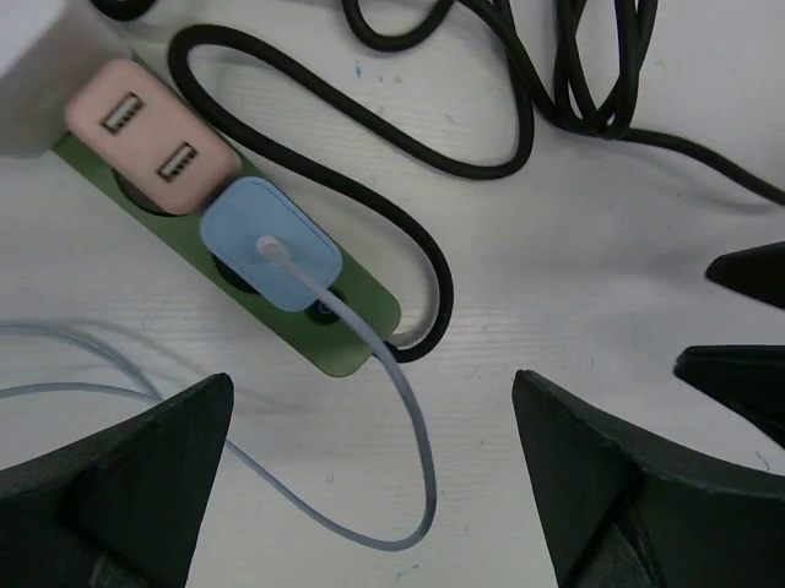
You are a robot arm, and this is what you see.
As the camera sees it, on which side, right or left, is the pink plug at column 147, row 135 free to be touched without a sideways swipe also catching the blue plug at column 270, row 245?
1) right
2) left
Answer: 2
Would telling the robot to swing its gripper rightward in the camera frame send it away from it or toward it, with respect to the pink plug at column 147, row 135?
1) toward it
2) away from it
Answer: 2
